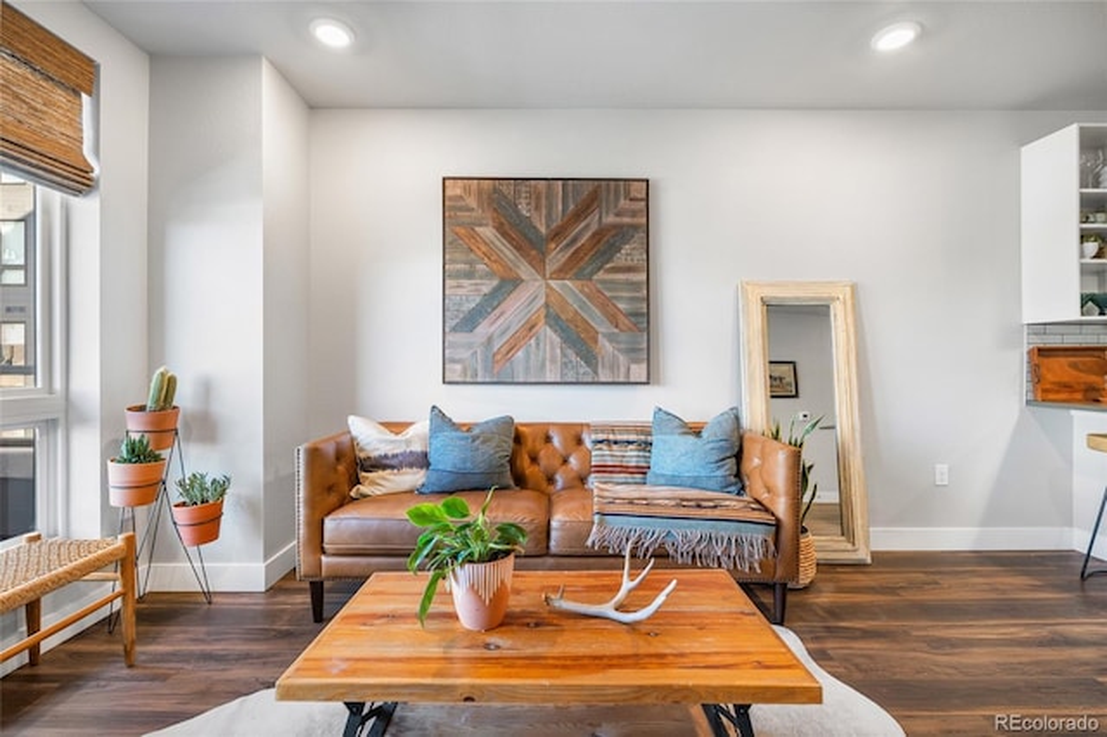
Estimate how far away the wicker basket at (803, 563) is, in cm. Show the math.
Edges: (810, 532), (798, 589)
Actual span ≈ 27.6 cm
Span in the image = sqrt((810 - 798)^2 + (589 - 532)^2) = 58 px
Focal length ≈ 500 px
Depth = focal length * actual span / span in the image = 500 * 27.6 / 58 = 237.9 cm
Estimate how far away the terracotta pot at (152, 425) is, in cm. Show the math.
Edges: (126, 426), (178, 426)
Actual span ≈ 22.9 cm
Span in the image = 178 - 126 = 52 px
Depth = focal length * actual span / span in the image = 500 * 22.9 / 52 = 220.2 cm
